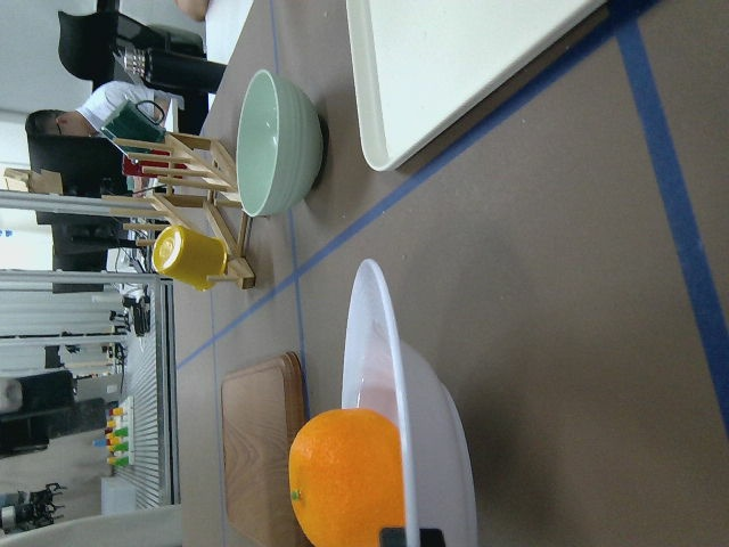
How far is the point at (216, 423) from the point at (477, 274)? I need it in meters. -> 0.69 m
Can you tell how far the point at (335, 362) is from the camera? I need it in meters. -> 0.47 m
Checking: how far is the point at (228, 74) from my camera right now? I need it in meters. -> 0.83 m
